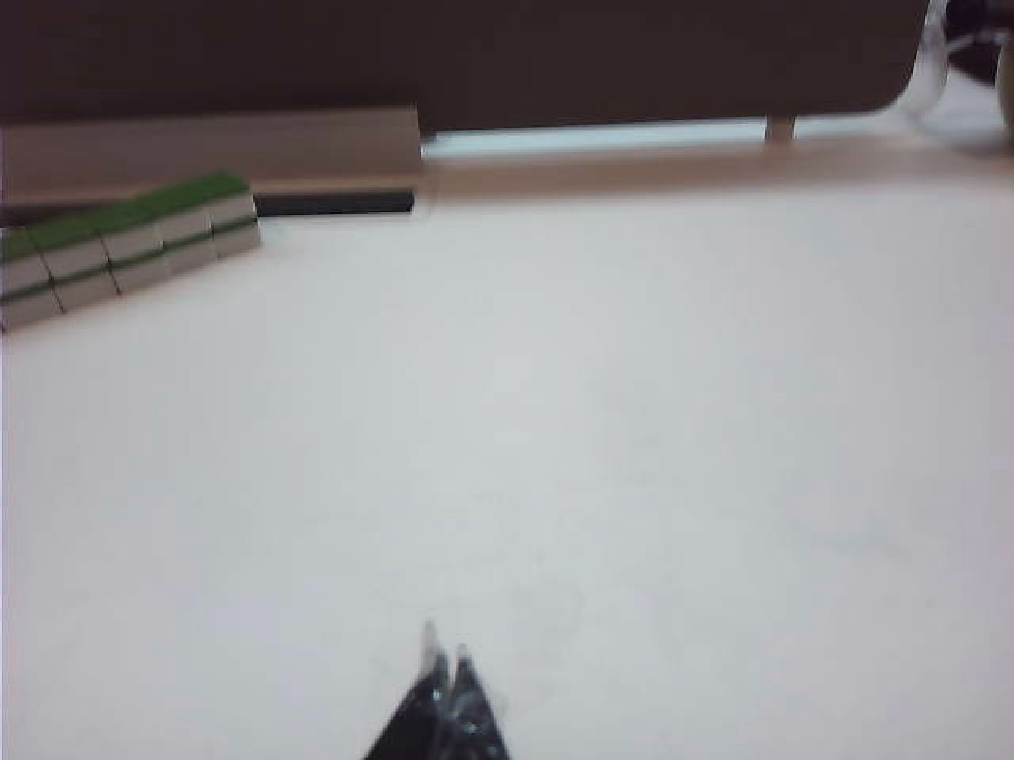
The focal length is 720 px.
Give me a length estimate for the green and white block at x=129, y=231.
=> 5.1 cm
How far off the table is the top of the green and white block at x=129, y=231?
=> 4.4 cm
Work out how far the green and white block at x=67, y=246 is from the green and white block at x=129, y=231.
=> 3.5 cm
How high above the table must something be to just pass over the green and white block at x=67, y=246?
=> 4.4 cm
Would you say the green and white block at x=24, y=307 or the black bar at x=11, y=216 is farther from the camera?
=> The black bar
